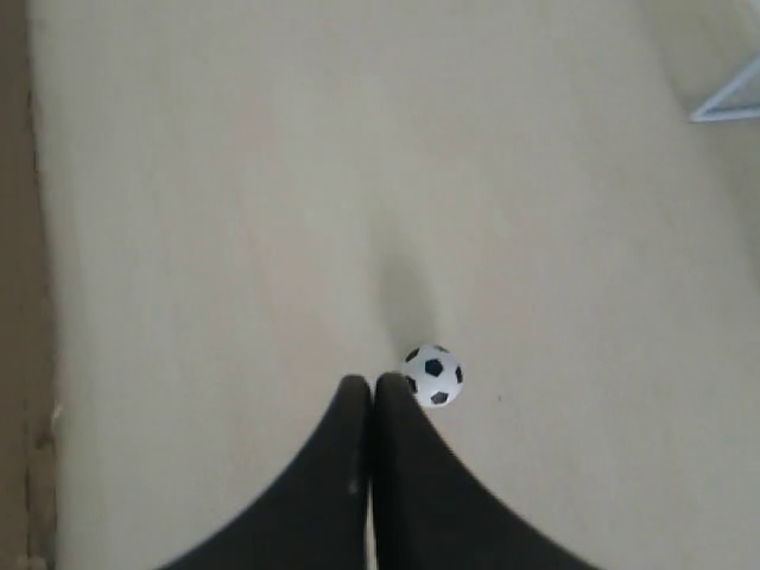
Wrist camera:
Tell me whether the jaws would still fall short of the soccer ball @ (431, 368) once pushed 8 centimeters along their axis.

Yes.

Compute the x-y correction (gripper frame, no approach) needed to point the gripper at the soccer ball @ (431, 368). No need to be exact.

Right by 3 centimeters; down by 10 centimeters.

